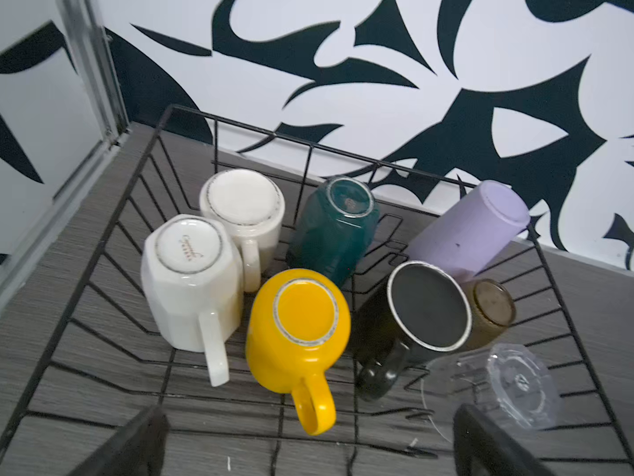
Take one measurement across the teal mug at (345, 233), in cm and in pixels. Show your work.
True size: about 7.3 cm
Opposite edges: (301, 214), (370, 244)
Size in pixels = sqrt((370 - 301)^2 + (244 - 214)^2) = 75 px
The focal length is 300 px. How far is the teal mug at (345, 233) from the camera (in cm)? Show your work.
Depth = focal length * true size / size in pixels = 300 * 7.3 / 75 = 29.2 cm
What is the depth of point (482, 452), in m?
0.079
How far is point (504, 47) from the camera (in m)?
0.354
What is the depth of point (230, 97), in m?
0.434
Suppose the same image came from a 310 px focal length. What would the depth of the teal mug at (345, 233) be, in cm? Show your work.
Depth = focal length * true size / size in pixels = 310 * 7.3 / 75 = 30.2 cm
